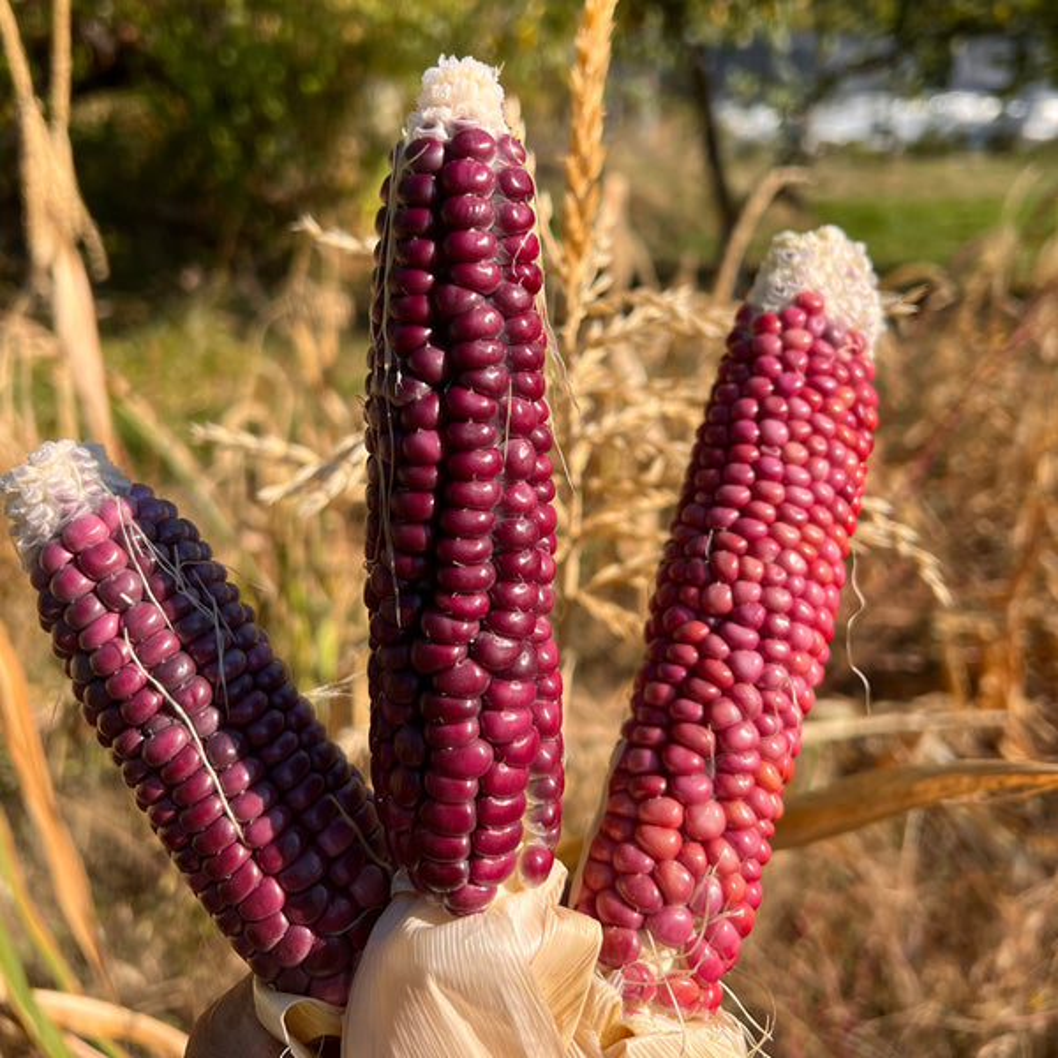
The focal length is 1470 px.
Find which of the magenta corn cob at x=464, y=510 and the corn cob tip at x=822, y=277 lies farther from the camera.

The corn cob tip.

How far would I have to move to get from point x=413, y=469 to the corn cob tip at x=822, y=277 in a straight line in millimetres? Roughly is fine.

~117 millimetres.

From where this photo was taken, how far away is point x=526, y=498 in millimetres? Roughly is fine.

~288 millimetres.

is the camera less than 200 millimetres away from point x=443, y=626
(Y/N)

N.

need distance the magenta corn cob at x=464, y=510 to point x=526, y=498
I need it in millimetres. Roughly is fine.

~13 millimetres.

Check: point x=469, y=180 nearer than 600 millimetres to camera? (Y/N)

Y.

how far point x=443, y=626 from point x=469, y=180
I need it in millimetres. Roughly is fine.

~85 millimetres.

